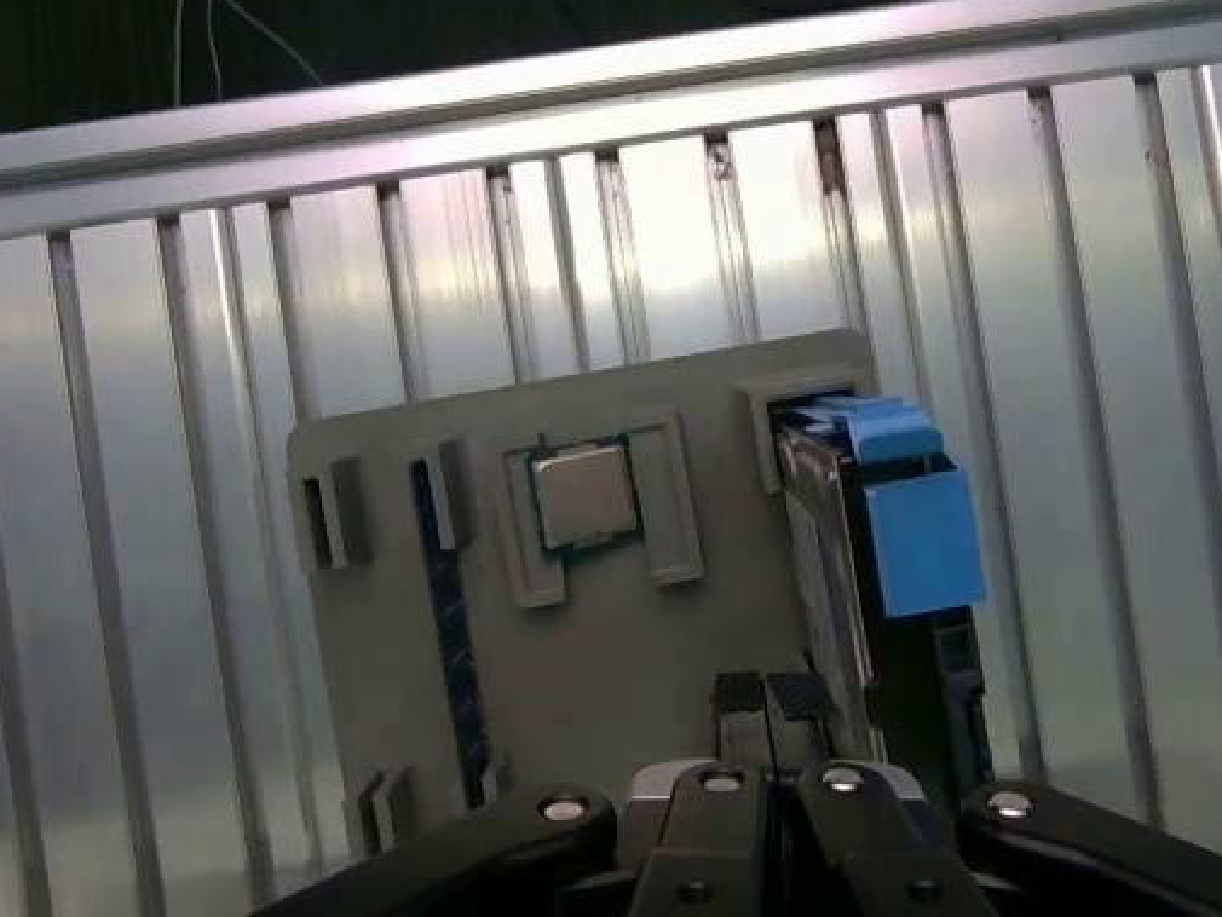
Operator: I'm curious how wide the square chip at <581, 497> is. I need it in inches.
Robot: roughly 1.2 in
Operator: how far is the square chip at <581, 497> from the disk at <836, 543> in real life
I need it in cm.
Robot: Roughly 13.9 cm in a straight line.
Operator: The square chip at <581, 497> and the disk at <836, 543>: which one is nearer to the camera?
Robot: That's the disk.
